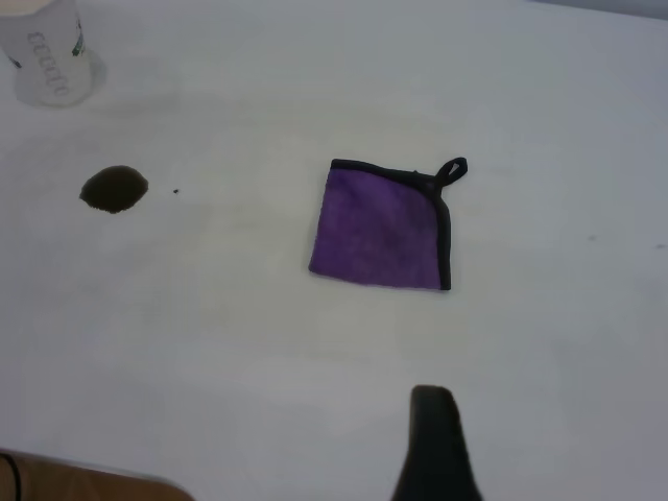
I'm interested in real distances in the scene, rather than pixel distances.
The segment joining the point at 501,80 and the point at 301,213 has a length of 260 millimetres.
From the viewpoint of this photo, the point at 301,213 is 564 millimetres away.
The point at 450,136 and the point at 316,192 sit about 145 millimetres from each other.
